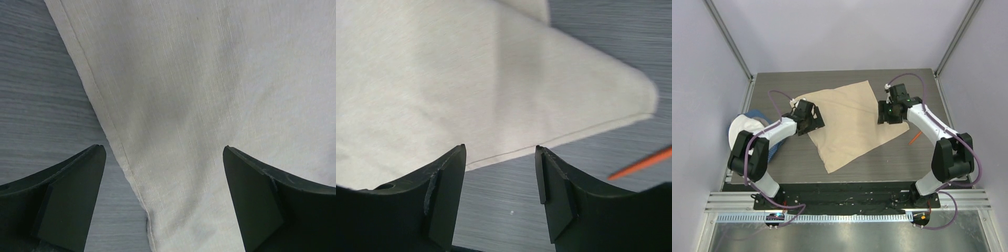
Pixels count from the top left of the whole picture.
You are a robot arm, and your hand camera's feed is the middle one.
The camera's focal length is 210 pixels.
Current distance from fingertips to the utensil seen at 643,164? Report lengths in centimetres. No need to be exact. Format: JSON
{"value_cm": 19}
